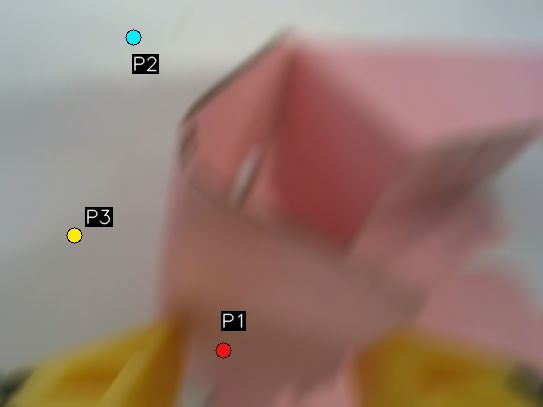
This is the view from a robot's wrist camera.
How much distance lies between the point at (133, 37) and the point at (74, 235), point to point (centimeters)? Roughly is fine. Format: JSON {"result_cm": 11}
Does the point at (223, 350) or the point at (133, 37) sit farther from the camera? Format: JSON {"result": "point at (133, 37)"}
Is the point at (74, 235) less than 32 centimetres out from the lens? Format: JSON {"result": true}
